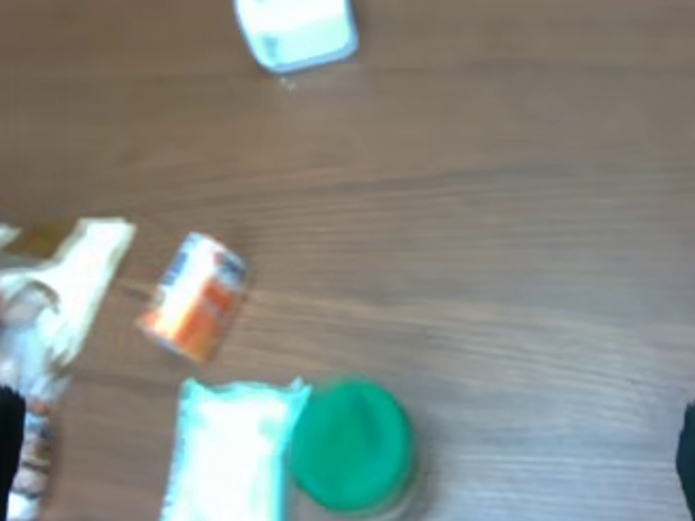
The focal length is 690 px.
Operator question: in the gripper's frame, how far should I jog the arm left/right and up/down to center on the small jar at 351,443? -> 0.002m to the left, 0.199m down.
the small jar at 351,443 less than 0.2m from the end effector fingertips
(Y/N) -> N.
